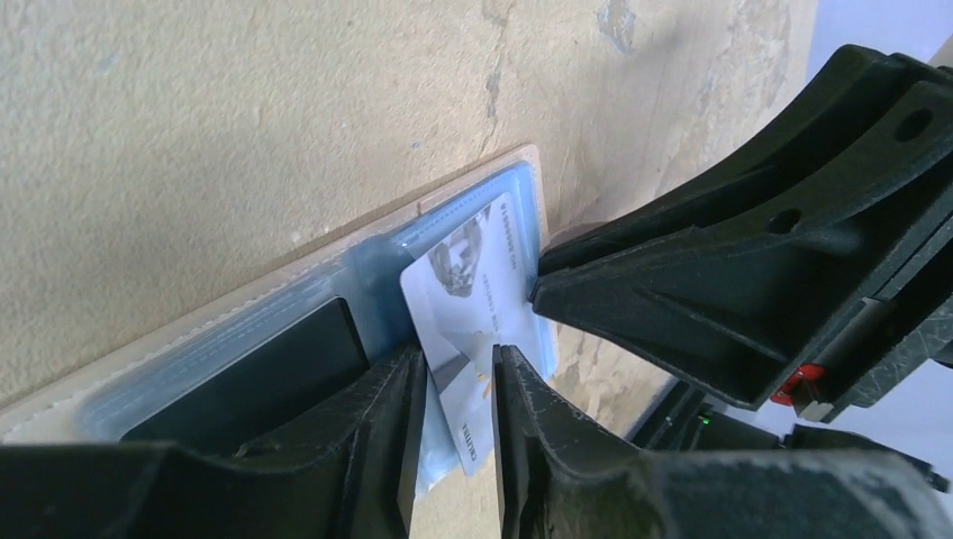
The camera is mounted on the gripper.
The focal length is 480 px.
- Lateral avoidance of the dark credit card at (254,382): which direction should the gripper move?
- Right.
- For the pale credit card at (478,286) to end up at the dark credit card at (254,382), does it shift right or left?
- Left.
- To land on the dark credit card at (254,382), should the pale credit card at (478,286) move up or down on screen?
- Down.
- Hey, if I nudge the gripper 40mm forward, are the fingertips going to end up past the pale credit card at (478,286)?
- Yes.
